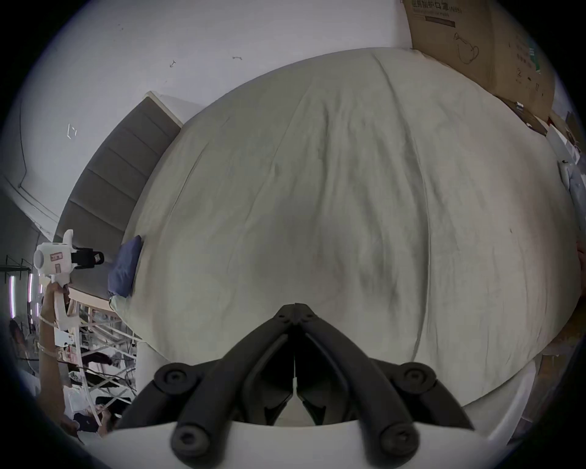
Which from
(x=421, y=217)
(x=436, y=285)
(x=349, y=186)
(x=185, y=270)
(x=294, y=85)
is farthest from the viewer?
(x=294, y=85)

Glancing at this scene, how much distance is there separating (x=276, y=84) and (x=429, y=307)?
0.72m

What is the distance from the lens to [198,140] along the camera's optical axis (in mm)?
493

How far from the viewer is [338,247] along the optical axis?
0.559 feet

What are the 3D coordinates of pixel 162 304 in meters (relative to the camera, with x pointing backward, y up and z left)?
(-0.246, -0.129, 0.242)

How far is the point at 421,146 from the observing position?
17.4cm

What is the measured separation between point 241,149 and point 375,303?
1.163ft

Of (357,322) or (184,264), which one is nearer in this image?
(357,322)

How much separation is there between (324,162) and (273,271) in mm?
159

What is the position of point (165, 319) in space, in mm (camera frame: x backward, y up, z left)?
(-229, -150, 227)

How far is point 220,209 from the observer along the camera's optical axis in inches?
10.65

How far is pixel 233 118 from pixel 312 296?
547mm

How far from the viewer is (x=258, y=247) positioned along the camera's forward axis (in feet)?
0.69

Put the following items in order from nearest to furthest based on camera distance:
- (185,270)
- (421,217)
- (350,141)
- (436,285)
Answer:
1. (436,285)
2. (421,217)
3. (350,141)
4. (185,270)

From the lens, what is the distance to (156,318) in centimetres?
24.0

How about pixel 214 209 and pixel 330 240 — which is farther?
pixel 214 209

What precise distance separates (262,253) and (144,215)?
55.1cm

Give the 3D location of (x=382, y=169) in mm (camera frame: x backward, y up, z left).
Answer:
(-185, 80, -109)

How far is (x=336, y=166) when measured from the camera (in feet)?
0.69

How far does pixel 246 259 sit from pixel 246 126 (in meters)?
0.35

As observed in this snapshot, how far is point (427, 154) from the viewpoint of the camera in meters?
0.17

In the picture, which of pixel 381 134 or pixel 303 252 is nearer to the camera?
pixel 303 252

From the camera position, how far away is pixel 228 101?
596mm
